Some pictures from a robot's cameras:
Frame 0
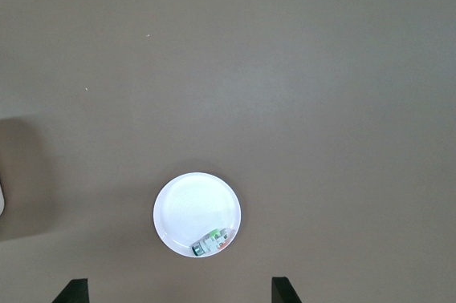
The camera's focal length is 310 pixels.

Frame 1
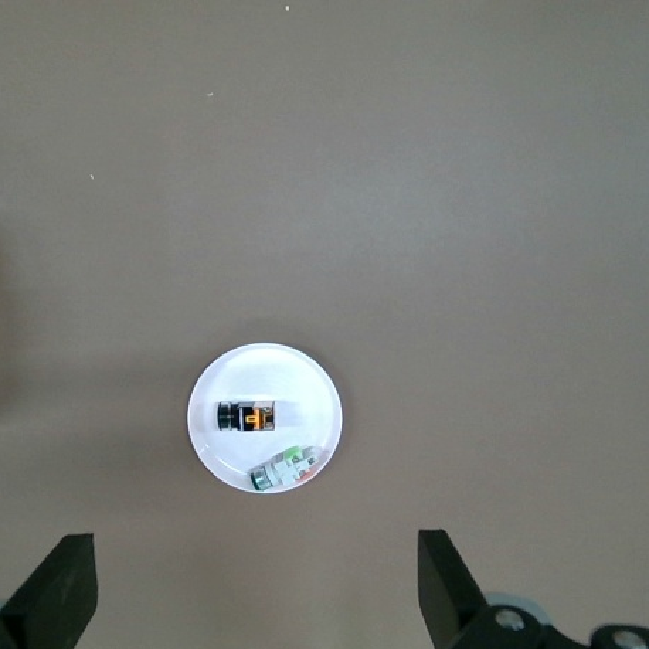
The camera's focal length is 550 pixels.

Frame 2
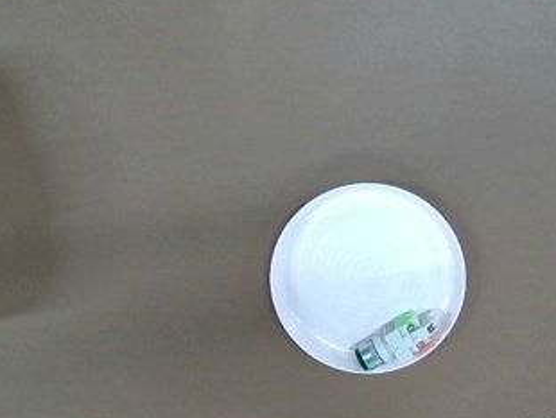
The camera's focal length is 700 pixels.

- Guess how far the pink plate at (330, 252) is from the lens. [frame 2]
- 26.1 in
